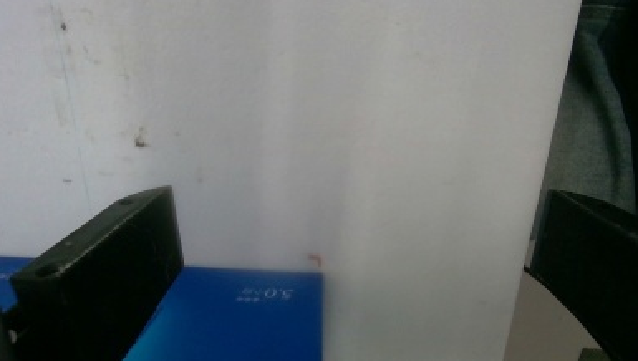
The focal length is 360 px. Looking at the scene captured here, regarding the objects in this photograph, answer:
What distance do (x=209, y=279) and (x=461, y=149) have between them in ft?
0.60

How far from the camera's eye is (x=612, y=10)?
0.967 feet

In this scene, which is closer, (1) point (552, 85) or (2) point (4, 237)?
(1) point (552, 85)

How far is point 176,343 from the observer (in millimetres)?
179

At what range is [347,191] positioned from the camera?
0.23m

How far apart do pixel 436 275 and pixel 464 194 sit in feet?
0.20

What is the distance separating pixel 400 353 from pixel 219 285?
0.15 m

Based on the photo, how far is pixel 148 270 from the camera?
0.08 metres

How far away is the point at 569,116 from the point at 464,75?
0.17 metres

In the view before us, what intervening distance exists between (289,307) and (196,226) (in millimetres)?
85

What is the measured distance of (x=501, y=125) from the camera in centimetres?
22.1

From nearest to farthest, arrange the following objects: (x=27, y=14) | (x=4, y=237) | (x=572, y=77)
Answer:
(x=27, y=14)
(x=4, y=237)
(x=572, y=77)

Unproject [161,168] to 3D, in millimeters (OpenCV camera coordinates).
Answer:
(-101, -8, 231)

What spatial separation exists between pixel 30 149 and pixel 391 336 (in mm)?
279

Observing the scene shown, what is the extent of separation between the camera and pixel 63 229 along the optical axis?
244 mm

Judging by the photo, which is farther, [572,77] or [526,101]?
[572,77]

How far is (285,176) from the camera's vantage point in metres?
0.23

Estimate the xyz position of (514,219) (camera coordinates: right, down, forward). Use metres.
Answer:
(0.131, 0.026, 0.239)

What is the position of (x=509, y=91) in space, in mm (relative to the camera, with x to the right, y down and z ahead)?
(114, -53, 215)

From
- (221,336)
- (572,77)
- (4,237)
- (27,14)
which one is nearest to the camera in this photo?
(221,336)

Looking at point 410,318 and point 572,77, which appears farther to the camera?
point 572,77

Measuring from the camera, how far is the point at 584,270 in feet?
0.25

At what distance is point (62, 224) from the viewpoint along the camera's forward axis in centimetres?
24.3
